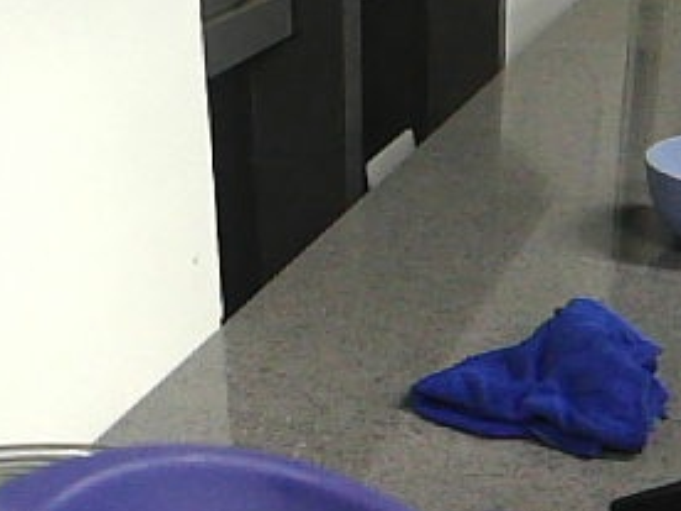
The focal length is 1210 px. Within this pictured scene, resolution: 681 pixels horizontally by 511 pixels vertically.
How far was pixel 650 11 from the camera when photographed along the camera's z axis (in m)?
1.970

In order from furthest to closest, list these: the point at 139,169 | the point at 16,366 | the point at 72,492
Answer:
the point at 139,169 > the point at 16,366 > the point at 72,492

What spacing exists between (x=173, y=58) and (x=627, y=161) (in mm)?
604

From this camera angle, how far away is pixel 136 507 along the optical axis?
11.2cm

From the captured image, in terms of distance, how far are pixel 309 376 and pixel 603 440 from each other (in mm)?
205

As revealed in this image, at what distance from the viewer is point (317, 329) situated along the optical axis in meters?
0.909

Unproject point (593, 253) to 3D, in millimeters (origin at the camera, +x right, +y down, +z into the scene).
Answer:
(210, -2, 1036)

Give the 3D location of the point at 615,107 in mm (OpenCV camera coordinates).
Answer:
(317, -171, 1446)

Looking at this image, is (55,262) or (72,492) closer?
(72,492)

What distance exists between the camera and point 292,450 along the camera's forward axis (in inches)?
29.64

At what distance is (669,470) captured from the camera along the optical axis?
2.398 ft

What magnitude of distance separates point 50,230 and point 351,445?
0.749ft

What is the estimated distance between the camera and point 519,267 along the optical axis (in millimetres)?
1007

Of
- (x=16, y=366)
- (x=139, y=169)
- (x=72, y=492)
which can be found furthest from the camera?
(x=139, y=169)

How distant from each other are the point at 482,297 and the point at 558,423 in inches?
8.45

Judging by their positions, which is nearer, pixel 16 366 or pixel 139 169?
pixel 16 366

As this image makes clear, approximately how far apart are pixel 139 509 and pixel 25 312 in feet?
1.924

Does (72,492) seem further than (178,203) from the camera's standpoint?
No

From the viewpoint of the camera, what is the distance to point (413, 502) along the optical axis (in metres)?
0.701

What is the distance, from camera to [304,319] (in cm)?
92.7

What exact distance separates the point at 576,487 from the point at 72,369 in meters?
0.307

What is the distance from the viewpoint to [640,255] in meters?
1.028

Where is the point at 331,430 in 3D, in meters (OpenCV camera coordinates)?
(-0.006, 0.112, 0.775)
